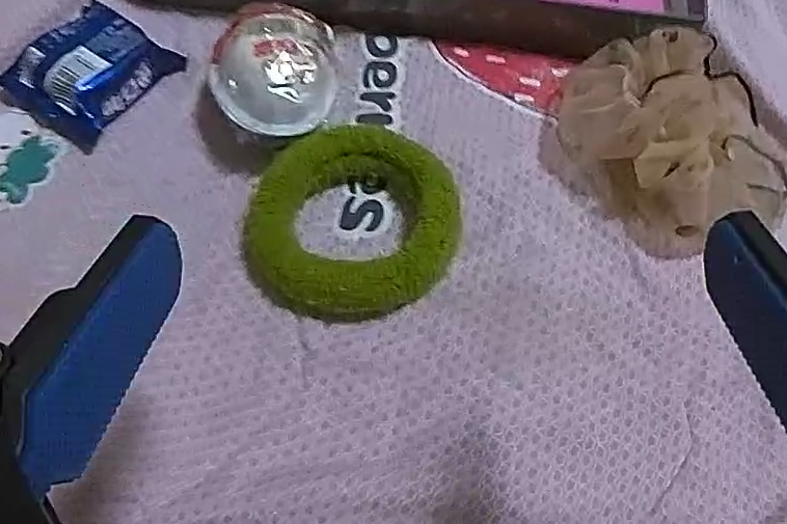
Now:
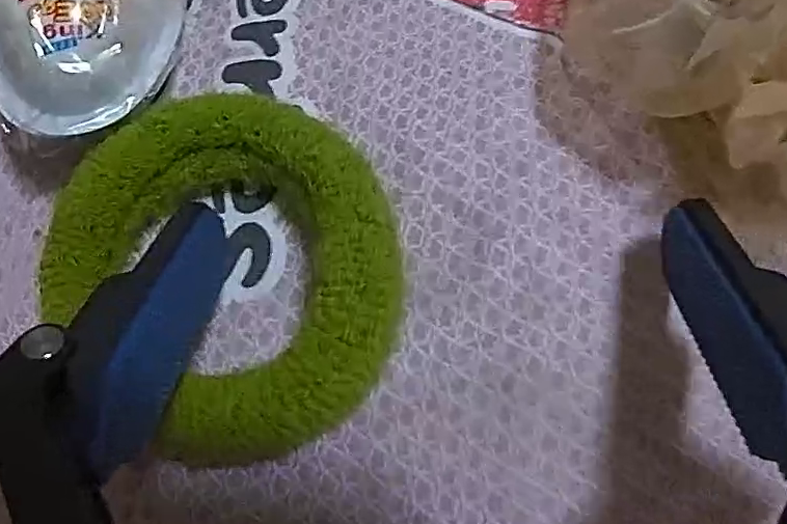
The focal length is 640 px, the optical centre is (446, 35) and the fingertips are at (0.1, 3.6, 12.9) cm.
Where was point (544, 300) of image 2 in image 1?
[533, 249]
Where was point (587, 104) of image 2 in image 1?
[568, 156]
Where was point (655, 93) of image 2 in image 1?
[601, 146]
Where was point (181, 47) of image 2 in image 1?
[327, 100]
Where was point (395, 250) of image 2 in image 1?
[459, 215]
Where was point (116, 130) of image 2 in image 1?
[306, 136]
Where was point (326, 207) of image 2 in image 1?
[425, 184]
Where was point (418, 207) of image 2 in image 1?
[468, 196]
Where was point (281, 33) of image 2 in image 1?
[392, 100]
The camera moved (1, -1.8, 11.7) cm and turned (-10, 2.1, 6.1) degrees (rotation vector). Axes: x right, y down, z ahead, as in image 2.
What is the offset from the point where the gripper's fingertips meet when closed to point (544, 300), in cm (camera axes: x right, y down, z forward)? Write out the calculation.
Same point in image 1: (533, 249)
Lens distortion: large, but it has little effect on this depth
Corrected for the turn = (533, 249) rotated by (10, -2.1, -6.1) degrees = (522, 121)
Disparity in y = 121 − 300 = -179 px
Pixels from centre = 121 − 35 = 86 px
Depth = (focal length × move down − pixels from centre × move ahead) ÷ disparity = (640 × (-1.8) − 86 × 11.7) ÷ (-179) = (-1152 − 1006.2) ÷ (-179) = -2158.2 ÷ (-179) = 12.1 cm
Right of the camera ≈ 2.0 cm
Down from the camera ≈ 5.4 cm
From the fingertips = (right, down, depth) − fingertips = (2.0, 5.4, 12.1) − (0.1, 3.6, 12.9) = (1.9, 1.8, -0.8) cm
Between the fingers? maybe
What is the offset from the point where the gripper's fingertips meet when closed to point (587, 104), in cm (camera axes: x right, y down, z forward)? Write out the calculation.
Same point in image 1: (568, 156)
Lens distortion: small
Corrected for the turn = (568, 156) rotated by (10, -2.1, -6.1) degrees = (548, 31)
Disparity in y = 31 − 104 = -73 px
Pixels from centre = 31 − 35 = -4 px
Depth = (focal length × move down − pixels from centre × move ahead) ÷ disparity = (640 × (-1.8) − (-4) × 11.7) ÷ (-73) = (-1152 − (-46.8)) ÷ (-73) = -1105.2 ÷ (-73) = 15.1 cm
Right of the camera = (x − centre x) × depth ÷ focal length = (587 − 446) × 15.1 ÷ 640 = 3.3 cm
Down from the camera = (y − centre y) × depth ÷ focal length = (104 − 35) × 15.1 ÷ 640 = 1.6 cm
From the fingertips = (right, down, depth) − fingertips = (3.3, 1.6, 15.1) − (0.1, 3.6, 12.9) = (3.2, -2.0, 2.2) cm
Between the fingers? no
